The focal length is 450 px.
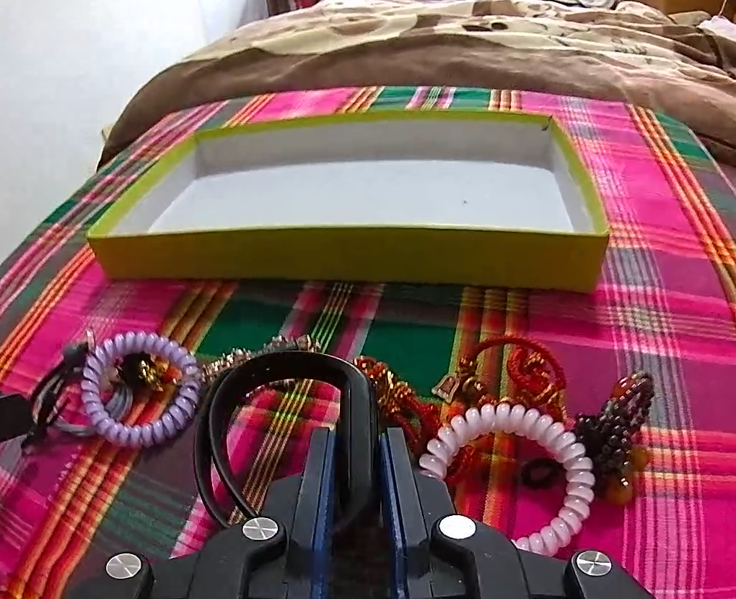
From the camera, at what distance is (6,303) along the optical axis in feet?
0.823

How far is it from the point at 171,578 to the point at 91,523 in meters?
0.108

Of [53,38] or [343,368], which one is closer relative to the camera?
[343,368]

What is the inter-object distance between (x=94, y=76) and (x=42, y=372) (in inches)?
66.09

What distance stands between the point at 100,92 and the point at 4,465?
173.1cm

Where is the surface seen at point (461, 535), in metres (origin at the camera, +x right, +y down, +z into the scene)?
(0.017, 0.041, 0.069)

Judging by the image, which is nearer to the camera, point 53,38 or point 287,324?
point 287,324

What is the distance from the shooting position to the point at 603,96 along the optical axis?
62.5 centimetres

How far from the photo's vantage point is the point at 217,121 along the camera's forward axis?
0.447 metres

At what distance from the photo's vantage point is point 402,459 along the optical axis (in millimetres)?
99

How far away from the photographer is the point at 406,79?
28.16 inches

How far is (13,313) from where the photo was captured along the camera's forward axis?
0.241m

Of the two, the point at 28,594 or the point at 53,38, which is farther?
the point at 53,38

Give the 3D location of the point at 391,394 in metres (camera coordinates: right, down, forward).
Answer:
(0.008, 0.034, 0.156)

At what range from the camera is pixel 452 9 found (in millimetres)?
1177

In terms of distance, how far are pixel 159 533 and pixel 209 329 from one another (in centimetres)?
10.1

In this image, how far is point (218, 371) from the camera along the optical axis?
17.8 centimetres

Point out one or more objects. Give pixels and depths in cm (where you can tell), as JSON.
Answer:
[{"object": "purple coil bracelet", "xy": [140, 391]}, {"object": "white coil bracelet", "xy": [508, 475]}, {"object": "black band", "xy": [284, 395]}, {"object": "plaid blanket", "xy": [681, 352], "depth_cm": 15.9}, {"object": "yellow tray", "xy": [356, 258], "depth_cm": 20.1}, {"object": "gold chain", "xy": [277, 345]}]
